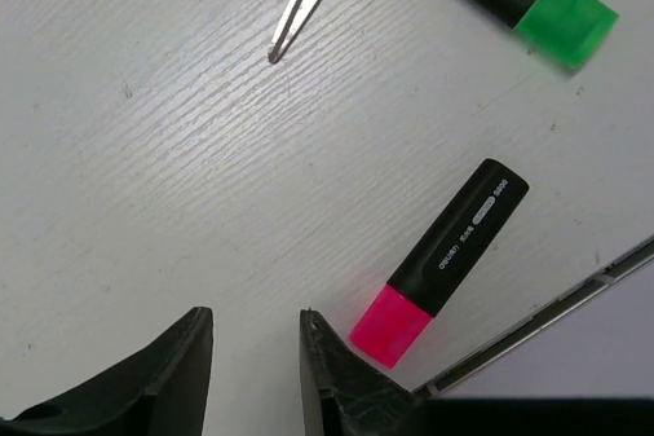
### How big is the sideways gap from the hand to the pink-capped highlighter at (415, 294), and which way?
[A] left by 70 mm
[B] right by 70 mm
B

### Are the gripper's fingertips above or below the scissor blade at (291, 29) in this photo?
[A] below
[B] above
A

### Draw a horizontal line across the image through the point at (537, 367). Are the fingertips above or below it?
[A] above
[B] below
A

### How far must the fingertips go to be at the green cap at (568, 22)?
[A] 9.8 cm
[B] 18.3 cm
B

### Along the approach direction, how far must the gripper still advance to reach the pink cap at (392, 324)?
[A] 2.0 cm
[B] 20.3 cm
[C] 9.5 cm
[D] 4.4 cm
D

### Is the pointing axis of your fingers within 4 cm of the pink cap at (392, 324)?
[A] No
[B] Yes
A

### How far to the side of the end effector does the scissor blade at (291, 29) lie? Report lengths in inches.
Right by 0.5 in.

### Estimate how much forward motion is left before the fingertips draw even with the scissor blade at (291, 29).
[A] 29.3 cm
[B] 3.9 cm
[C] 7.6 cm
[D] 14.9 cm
D

